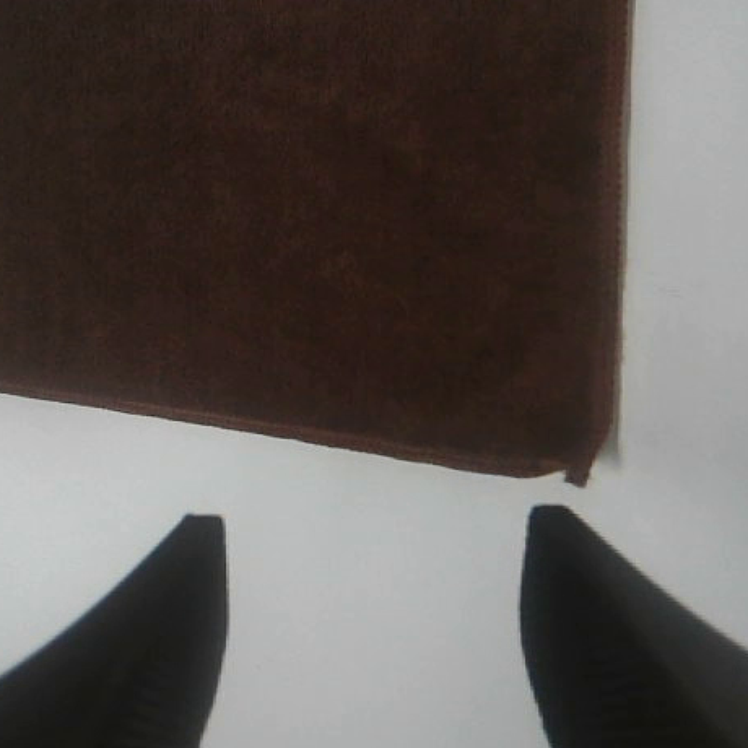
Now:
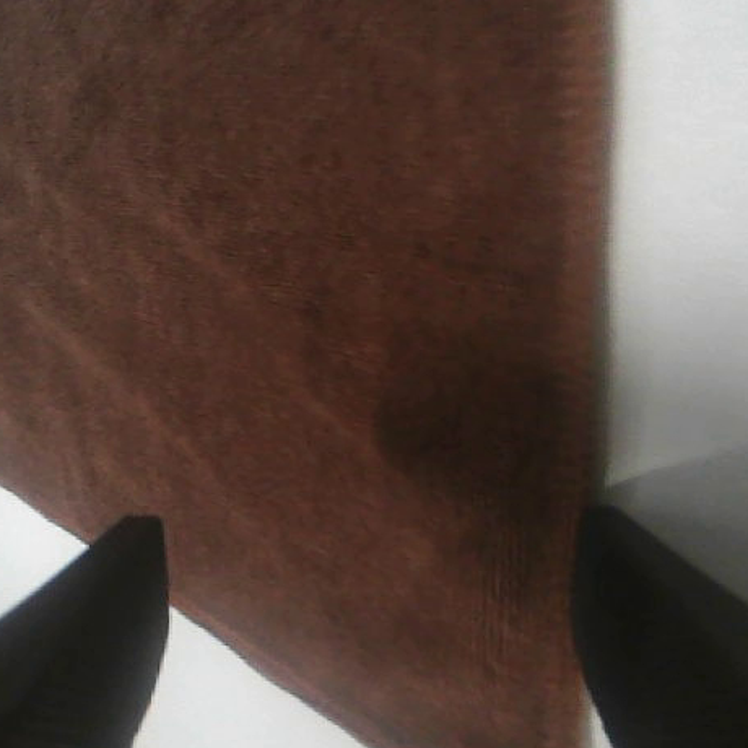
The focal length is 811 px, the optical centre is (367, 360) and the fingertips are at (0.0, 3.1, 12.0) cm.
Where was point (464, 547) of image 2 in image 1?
[533, 280]
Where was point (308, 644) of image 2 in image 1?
[398, 411]
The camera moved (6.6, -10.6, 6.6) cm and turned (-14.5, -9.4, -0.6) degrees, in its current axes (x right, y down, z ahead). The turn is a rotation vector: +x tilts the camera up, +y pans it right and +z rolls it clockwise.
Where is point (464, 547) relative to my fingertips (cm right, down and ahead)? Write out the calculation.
Match in image 1: (533, 280)
Lens distortion: small
Corrected for the turn = (533, 280) rotated by (14.5, 9.4, 0.6) degrees = (696, 55)
Disparity in y = 55 − 547 = -492 px
Pixels from centre = 55 − 360 = -305 px
Depth = (focal length × move down − pixels from centre × move ahead) / disparity = (811 × (-10.6) − (-305) × 6.6) / (-492) = (-8596.6 − (-2013)) / (-492) = -6583.6 / (-492) = 13.4 cm
Right of the camera = (x − centre x) × depth / focal length = (464 − 367) × 13.4 / 811 = 1.6 cm
Down from the camera = (y − centre y) × depth / focal length = (547 − 360) × 13.4 / 811 = 3.1 cm
From the fingertips = (right, down, depth) − fingertips = (1.6, 3.1, 13.4) − (0.0, 3.1, 12.0) = (1.6, 0.0, 1.4) cm
Between the fingers? maybe
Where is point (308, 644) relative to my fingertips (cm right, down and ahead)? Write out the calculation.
Match in image 1: (398, 411)
Lens distortion: small
Corrected for the turn = (398, 411) rotated by (14.5, 9.4, 0.6) degrees = (536, 203)
Disparity in y = 203 − 644 = -441 px
Pixels from centre = 203 − 360 = -157 px
Depth = (focal length × move down − pixels from centre × move ahead) / disparity = (811 × (-10.6) − (-157) × 6.6) / (-441) = (-8596.6 − (-1036.2)) / (-441) = -7560.4 / (-441) = 17.1 cm
Right of the camera = (x − centre x) × depth / focal length = (308 − 367) × 17.1 / 811 = -1.2 cm
Down from the camera = (y − centre y) × depth / focal length = (644 − 360) × 17.1 / 811 = 6.0 cm
From the fingertips = (right, down, depth) − fingertips = (-1.2, 6.0, 17.1) − (0.0, 3.1, 12.0) = (-1.2, 2.9, 5.1) cm
Between the fingers? no
